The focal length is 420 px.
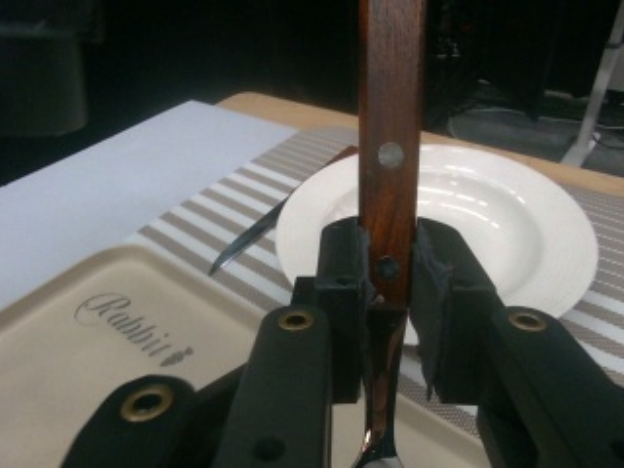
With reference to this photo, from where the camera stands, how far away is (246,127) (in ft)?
1.710

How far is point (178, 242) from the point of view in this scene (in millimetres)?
359

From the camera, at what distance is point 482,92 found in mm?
2003

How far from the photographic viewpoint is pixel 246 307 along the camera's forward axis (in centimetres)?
27.9

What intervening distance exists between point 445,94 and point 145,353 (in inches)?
70.29

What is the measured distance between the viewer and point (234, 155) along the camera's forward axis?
18.42 inches

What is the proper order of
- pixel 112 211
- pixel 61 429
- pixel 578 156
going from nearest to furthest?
pixel 61 429 < pixel 112 211 < pixel 578 156

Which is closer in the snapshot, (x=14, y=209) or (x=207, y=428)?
(x=207, y=428)

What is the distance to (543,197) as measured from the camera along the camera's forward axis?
299 millimetres

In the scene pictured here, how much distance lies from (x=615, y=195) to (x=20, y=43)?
0.428 meters

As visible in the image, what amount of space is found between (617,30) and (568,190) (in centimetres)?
127.4

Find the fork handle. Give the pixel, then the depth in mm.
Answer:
(390, 117), 82 mm

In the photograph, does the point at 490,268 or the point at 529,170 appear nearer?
the point at 490,268

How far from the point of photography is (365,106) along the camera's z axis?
8.3cm

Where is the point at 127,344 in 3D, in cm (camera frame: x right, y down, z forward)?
(-11.8, 7.1, 28.0)

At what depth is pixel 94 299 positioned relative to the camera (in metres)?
0.315

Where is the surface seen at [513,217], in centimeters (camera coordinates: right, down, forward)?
(15.0, -1.2, 30.4)

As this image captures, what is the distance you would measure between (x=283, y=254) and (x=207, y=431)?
0.218 m
